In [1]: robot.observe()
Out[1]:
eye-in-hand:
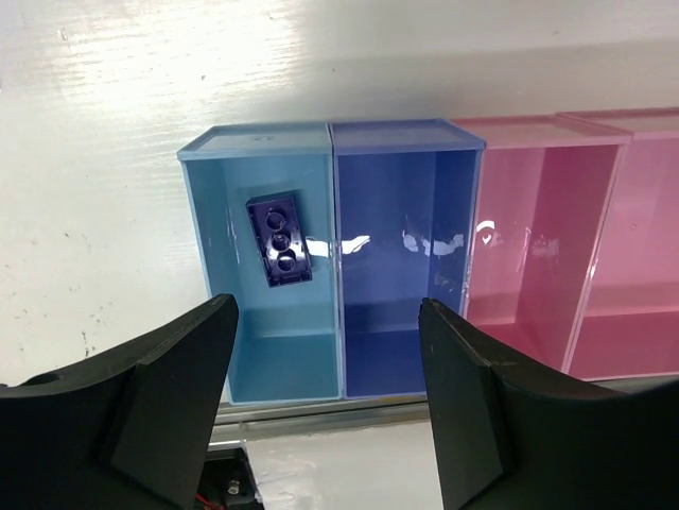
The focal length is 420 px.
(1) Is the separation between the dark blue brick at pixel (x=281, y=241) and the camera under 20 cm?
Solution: Nope.
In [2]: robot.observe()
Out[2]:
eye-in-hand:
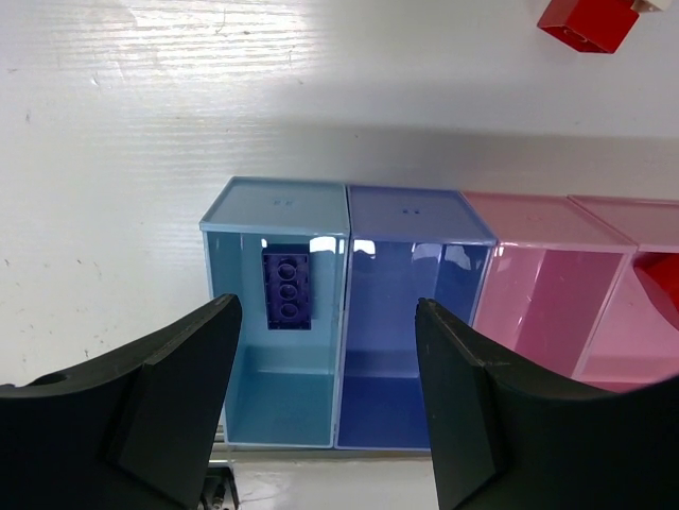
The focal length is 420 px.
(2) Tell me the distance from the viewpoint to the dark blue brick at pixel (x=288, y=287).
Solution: 29.4 cm.
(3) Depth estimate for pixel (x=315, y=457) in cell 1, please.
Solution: 40.0 cm.
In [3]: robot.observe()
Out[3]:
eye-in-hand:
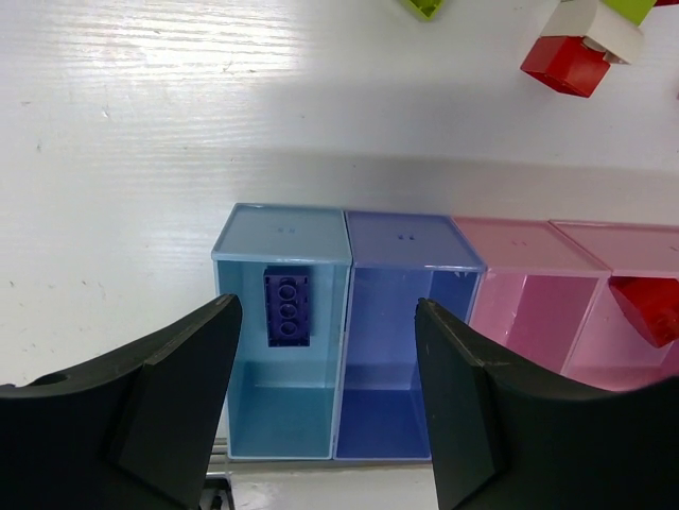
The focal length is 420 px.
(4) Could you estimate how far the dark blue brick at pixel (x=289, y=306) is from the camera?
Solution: 30.7 cm.
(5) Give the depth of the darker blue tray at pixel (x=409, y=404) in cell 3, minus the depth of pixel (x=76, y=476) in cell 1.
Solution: 28.4 cm.
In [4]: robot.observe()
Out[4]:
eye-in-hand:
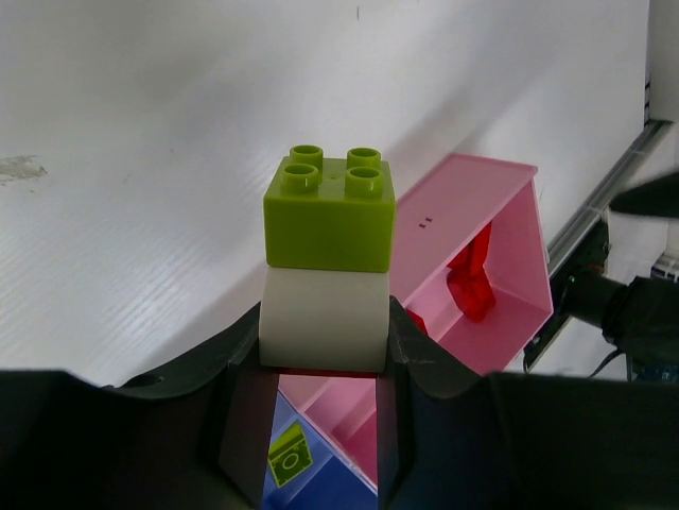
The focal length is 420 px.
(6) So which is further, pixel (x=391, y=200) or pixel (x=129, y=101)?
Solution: Pixel (x=129, y=101).
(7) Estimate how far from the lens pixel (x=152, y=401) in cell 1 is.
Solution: 8.3 cm.
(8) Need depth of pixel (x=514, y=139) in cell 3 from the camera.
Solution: 27.1 cm.
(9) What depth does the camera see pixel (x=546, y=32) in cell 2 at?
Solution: 23.1 cm.
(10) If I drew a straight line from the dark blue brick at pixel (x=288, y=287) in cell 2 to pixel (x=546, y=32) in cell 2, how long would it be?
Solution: 22.0 cm.
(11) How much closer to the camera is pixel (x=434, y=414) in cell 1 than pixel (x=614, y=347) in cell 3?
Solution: 23.2 cm.
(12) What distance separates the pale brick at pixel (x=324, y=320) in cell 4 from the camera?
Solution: 10.3 cm.
